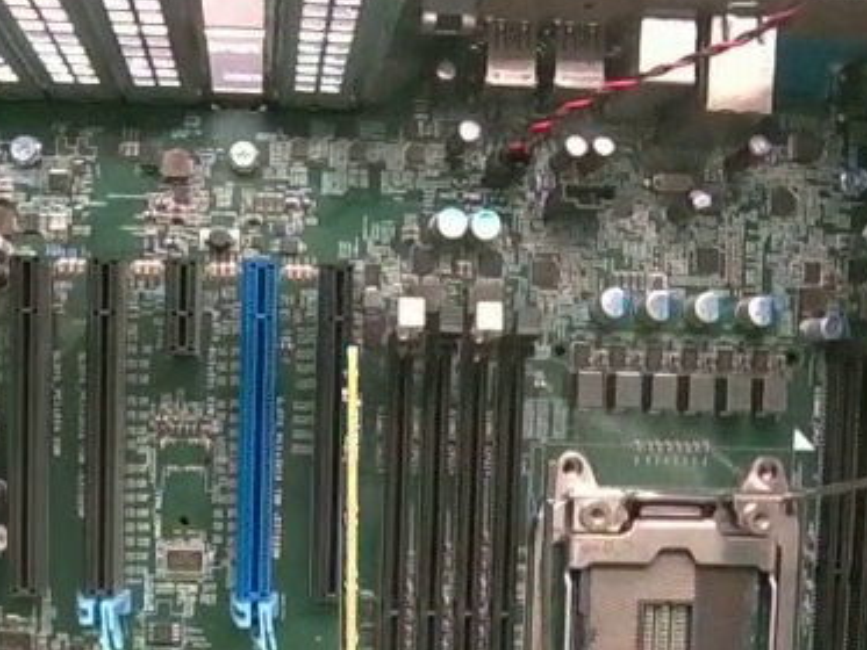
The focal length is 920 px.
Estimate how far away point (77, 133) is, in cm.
24.5
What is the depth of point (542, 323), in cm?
25.3
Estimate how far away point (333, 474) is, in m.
0.25
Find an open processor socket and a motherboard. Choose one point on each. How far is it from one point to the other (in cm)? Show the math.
Open processor socket: at (661, 632), depth ≈ 25.6 cm
Motherboard: at (166, 470), depth ≈ 25.1 cm
Gap across the image ≈ 14.6 cm
Depth gap = 25.6 - 25.1 = 0.5 cm
Straight-line distance = √(gap across the image² + depth gap²) = √(14.6² + 0.5²) = 14.6 cm
